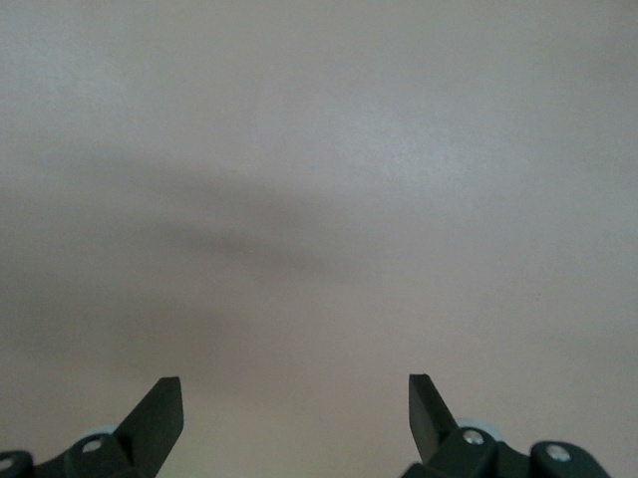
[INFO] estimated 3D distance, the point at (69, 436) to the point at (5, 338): 0.197 metres.
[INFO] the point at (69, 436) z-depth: 0.651 metres.
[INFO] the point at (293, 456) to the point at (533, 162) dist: 0.593 metres.
